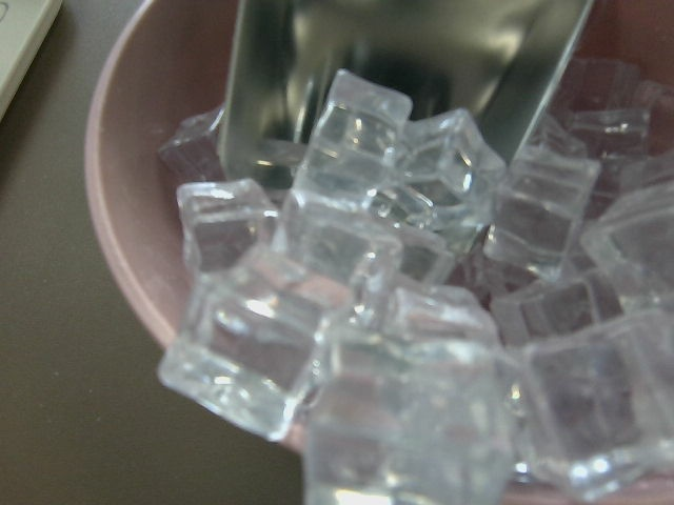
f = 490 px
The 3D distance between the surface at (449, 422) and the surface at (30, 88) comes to twenty-seven centimetres.
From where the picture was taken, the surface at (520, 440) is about ten centimetres away.
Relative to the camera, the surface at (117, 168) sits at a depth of fourteen centimetres.
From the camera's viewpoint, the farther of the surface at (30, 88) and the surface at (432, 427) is the surface at (30, 88).
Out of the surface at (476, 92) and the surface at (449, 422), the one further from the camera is the surface at (476, 92).
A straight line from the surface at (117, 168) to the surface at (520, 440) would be twelve centimetres long.
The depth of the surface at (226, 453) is eighteen centimetres.
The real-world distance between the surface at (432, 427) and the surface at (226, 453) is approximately twelve centimetres.
